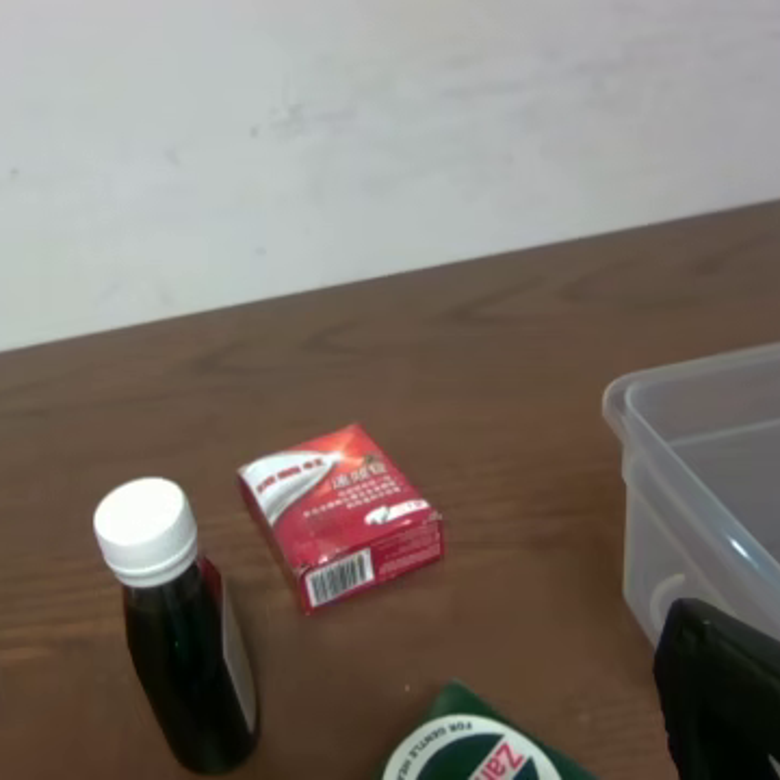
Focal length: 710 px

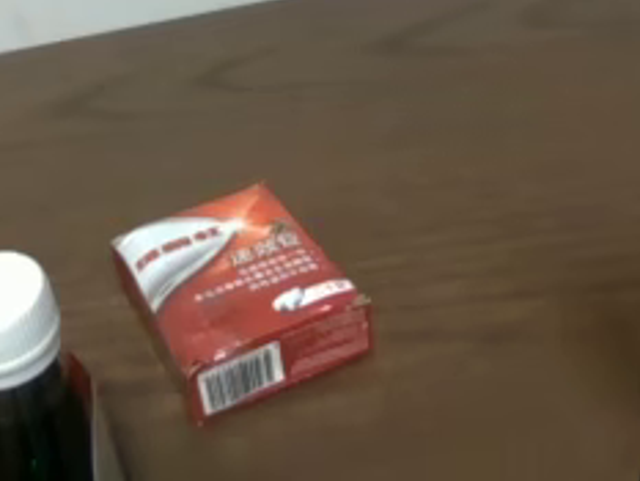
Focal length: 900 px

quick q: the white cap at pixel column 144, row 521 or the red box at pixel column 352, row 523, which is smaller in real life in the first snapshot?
white cap
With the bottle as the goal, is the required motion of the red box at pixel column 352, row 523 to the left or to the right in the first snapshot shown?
left
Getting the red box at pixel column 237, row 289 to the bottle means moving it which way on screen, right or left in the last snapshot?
left
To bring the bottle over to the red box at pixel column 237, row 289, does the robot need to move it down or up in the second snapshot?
up
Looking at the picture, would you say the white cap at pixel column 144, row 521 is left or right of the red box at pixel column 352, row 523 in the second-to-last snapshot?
left
